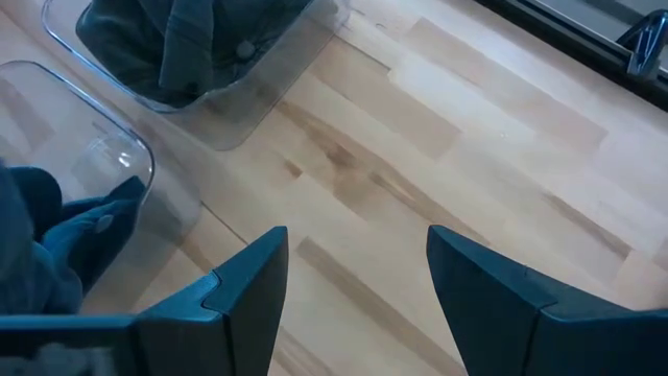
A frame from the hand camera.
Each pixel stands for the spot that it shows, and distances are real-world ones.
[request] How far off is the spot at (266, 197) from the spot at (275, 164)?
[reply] 1.4 inches
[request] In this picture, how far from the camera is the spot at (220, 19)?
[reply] 11.2 inches
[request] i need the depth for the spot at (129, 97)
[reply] 14.5 inches
